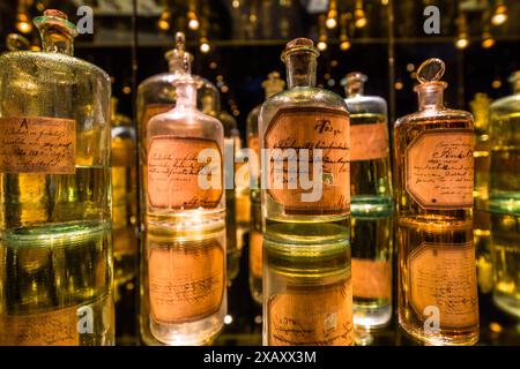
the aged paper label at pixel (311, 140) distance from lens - 39 cm.
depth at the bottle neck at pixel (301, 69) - 45 cm.
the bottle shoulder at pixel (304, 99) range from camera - 42 cm.
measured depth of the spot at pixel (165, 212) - 49 cm.
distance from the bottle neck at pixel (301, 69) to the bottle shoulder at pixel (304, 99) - 4 cm.
